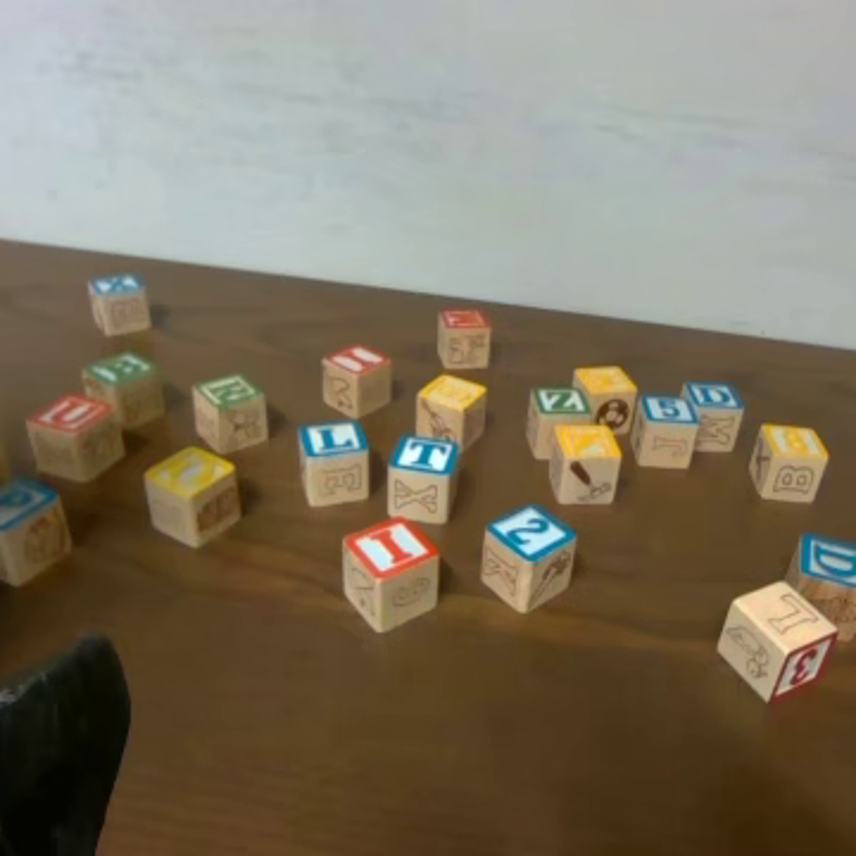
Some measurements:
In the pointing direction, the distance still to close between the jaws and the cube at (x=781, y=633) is 16.6cm.
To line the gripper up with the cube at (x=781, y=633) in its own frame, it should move 10.5cm right and 12.5cm down.
